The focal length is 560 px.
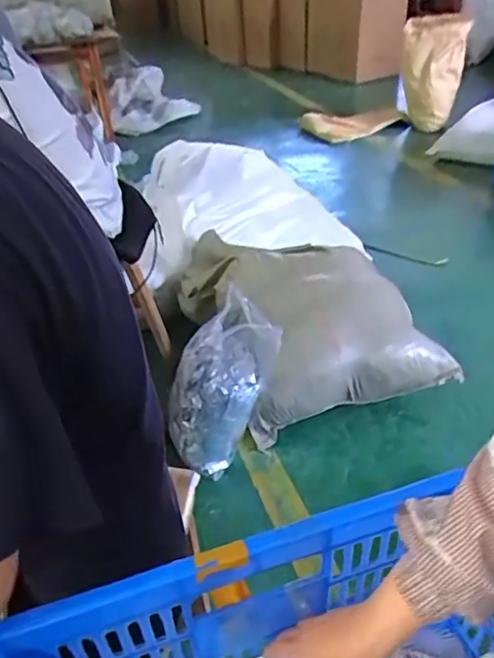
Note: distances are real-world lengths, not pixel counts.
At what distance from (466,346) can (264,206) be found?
2.911 feet

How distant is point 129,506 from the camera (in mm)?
586

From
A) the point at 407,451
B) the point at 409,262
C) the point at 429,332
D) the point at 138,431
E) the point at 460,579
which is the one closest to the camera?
the point at 460,579

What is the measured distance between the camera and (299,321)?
1.588 meters

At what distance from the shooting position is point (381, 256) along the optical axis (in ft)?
8.283

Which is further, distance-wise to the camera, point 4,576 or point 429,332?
point 429,332

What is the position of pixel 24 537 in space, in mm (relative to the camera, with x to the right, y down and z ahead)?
(-166, 155, 401)

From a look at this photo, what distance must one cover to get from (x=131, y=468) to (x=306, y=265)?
123.2 cm

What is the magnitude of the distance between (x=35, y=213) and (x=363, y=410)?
1.377m

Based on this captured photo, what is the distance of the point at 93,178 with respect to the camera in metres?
1.318

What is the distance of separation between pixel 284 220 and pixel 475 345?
85.0 cm

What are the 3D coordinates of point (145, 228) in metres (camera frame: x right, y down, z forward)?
(-0.254, -0.240, 1.479)

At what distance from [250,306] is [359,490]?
58.5 centimetres

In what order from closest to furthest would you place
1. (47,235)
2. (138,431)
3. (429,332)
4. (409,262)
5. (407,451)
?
(47,235), (138,431), (407,451), (429,332), (409,262)

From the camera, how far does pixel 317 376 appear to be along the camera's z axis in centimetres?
159.7

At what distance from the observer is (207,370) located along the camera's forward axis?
148.0cm

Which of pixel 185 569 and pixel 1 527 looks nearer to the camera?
pixel 1 527

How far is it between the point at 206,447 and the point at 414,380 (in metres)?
0.638

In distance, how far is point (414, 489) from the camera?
0.490m

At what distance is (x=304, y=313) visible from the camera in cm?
160.8

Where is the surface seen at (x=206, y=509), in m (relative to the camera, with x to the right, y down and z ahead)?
(-0.107, 0.475, 1.420)

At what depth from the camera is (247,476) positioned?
5.083 feet

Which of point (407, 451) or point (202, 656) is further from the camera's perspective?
point (407, 451)
